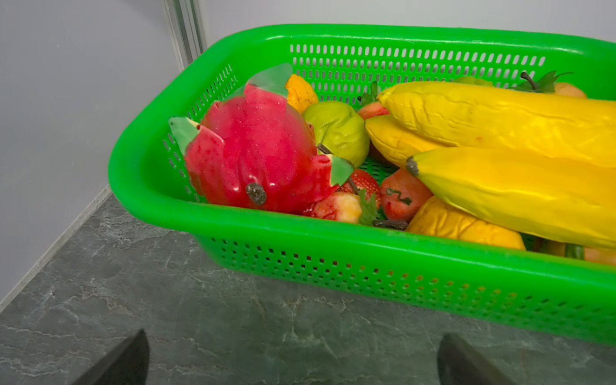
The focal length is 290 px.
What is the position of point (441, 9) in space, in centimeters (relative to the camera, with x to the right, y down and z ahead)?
(15.7, -20.4, 35.9)

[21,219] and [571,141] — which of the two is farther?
[21,219]

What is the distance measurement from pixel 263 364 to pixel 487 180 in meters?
0.16

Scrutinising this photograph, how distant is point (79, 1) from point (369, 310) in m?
0.36

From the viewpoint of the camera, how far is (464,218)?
17.2cm

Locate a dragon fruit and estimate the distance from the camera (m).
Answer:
(255, 147), 0.166 m

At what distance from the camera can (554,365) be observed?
18.8 cm

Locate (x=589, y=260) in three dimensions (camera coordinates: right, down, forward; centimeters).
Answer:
(15.3, 3.4, 17.4)

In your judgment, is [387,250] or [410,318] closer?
[387,250]

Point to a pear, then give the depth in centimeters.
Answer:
(336, 134), 24.6 centimeters

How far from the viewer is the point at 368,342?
193 mm

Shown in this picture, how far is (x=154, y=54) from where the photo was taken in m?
0.37

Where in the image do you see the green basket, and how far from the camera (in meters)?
(359,255), 0.125 meters

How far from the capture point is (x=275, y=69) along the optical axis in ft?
0.93

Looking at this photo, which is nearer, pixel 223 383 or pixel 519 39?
pixel 223 383

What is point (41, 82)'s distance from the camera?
232 mm

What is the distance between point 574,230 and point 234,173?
170 mm

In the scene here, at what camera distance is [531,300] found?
0.16 metres

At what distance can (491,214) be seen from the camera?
0.16 m

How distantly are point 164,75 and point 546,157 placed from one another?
0.42m
